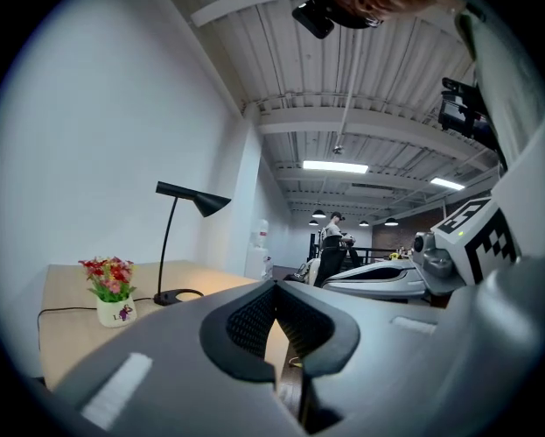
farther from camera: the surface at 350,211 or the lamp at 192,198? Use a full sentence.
Between the surface at 350,211 and the lamp at 192,198, the more distant from the lens is the surface at 350,211.
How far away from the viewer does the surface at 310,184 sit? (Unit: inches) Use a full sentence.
The surface at 310,184 lies at roughly 160.1 in from the camera.
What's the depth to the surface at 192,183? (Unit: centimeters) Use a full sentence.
The range from the camera to the surface at 192,183 is 106.8 cm.
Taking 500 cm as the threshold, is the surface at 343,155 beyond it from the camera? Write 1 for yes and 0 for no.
0
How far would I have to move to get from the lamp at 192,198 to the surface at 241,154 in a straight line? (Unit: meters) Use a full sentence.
The vector from the lamp at 192,198 to the surface at 241,154 has a length of 1.174 m.
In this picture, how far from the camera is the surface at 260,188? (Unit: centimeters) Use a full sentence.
Looking through the camera, the surface at 260,188 is about 276.1 cm away.
